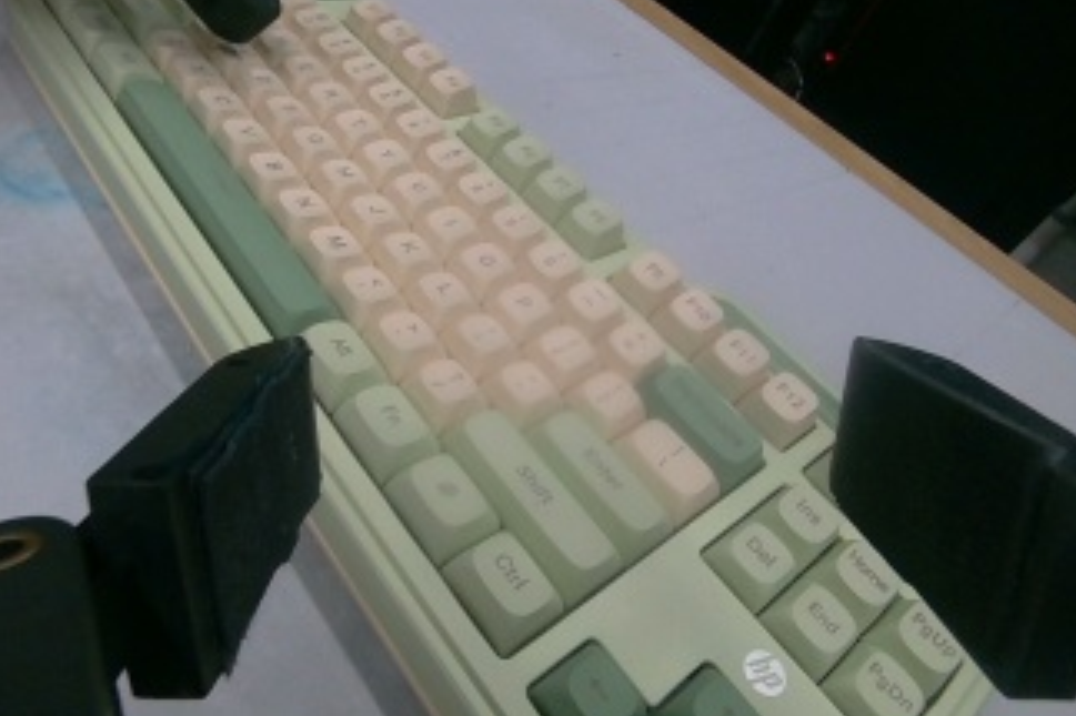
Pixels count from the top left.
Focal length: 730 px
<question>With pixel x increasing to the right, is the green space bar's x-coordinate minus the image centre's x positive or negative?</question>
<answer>negative</answer>
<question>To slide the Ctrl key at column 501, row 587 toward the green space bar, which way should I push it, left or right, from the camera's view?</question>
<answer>left</answer>
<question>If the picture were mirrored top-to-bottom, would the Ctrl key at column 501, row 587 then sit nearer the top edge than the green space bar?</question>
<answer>yes</answer>
